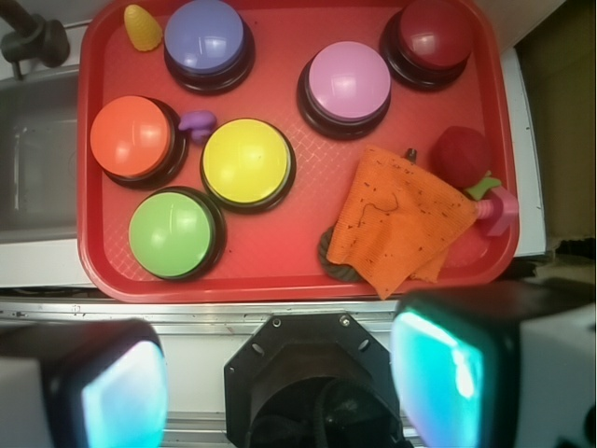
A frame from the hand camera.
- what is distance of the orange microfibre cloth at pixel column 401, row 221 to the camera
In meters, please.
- Approximately 0.273 m.
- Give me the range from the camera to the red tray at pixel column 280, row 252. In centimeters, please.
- Approximately 30.5 cm.
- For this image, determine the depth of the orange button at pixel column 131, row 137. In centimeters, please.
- Approximately 26.9 cm.
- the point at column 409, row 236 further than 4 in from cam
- Yes.
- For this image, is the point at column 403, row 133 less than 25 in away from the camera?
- Yes.
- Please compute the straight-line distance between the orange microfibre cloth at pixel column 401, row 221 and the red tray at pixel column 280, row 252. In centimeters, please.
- Approximately 11.7 cm.
